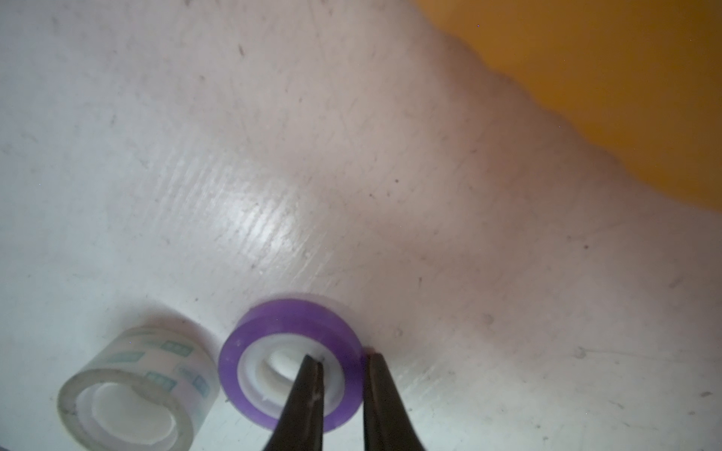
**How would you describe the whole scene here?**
A worn, pale surface with scratches and specks fills most of the view, with light reflecting off it. A purple roll of tape and a clear one are side by side at the lower left, with two dark gripper tips reaching in from the bottom edge. A blurry orange-yellow shape covers the upper right corner.

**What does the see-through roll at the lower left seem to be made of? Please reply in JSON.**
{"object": "clear roll of tape", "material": "transparent plastic"}

**Does the spot at (x=548, y=114) lie beyond 4 cm of the camera? Reply YES or NO.**
YES

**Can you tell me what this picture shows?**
Two rolls of tape, one purple and one clear, sit on a scuffed white surface near the dark tips of a gripper.

**In this image, which is closer: the spot at (x=328, y=81) or the spot at (x=210, y=344)?**
the spot at (x=328, y=81)

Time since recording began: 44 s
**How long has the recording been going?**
44 seconds

